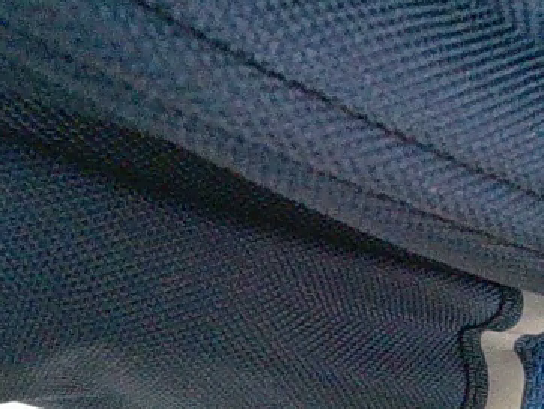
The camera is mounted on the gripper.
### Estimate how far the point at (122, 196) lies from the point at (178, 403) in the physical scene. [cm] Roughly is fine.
3 cm

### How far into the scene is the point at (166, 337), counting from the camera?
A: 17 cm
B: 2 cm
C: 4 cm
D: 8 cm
D

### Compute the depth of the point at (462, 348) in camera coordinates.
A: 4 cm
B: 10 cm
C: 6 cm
B

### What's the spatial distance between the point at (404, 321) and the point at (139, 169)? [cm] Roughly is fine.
5 cm

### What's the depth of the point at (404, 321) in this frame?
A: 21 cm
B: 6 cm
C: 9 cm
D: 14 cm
C

